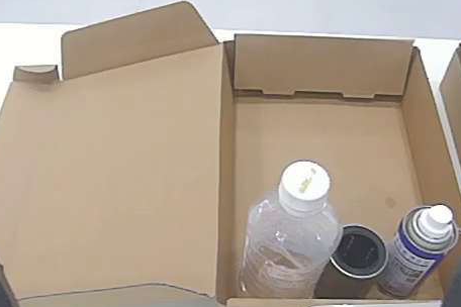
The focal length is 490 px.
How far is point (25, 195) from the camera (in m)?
0.500
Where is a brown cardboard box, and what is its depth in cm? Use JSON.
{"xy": [121, 178], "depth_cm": 47.5}
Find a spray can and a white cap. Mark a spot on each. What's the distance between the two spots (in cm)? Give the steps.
Spray can: at (427, 233), depth ≈ 36.9 cm
White cap: at (305, 185), depth ≈ 29.6 cm
Gap in the image plane ≈ 11.1 cm
Depth gap = 36.9 − 29.6 = 7.3 cm
Distance = √(gap in the image plane² + depth gap²) = √(11.1² + 7.3²) = 13.3 cm
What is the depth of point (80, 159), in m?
0.508
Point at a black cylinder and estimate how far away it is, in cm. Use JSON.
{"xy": [355, 267], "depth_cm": 41.2}
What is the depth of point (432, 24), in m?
1.950
